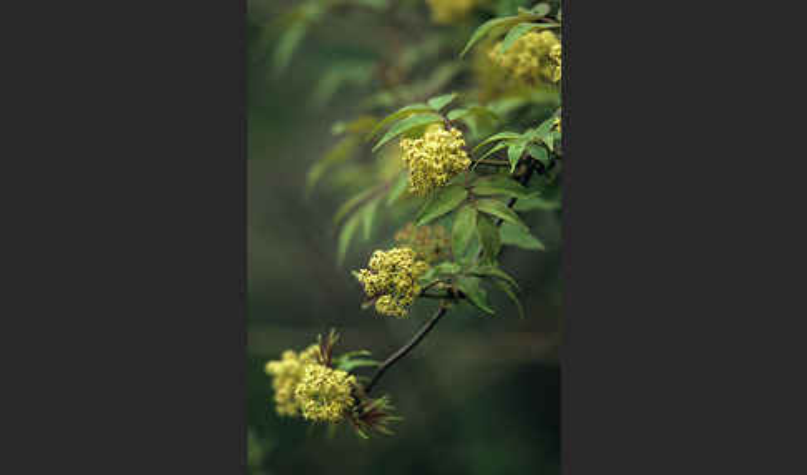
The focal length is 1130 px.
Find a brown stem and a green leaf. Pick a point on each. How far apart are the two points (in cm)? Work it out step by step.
Brown stem: pixel (405, 347), depth ≈ 85.7 cm
Green leaf: pixel (407, 127), depth ≈ 81.6 cm
Gap in the image plane ≈ 16.4 cm
Depth gap = 85.7 - 81.6 = 4.1 cm
Distance = √(gap in the image plane² + depth gap²) = √(16.4² + 4.1²) = 16.9 cm
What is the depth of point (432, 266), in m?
0.879
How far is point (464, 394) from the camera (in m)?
1.149
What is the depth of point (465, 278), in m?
0.844
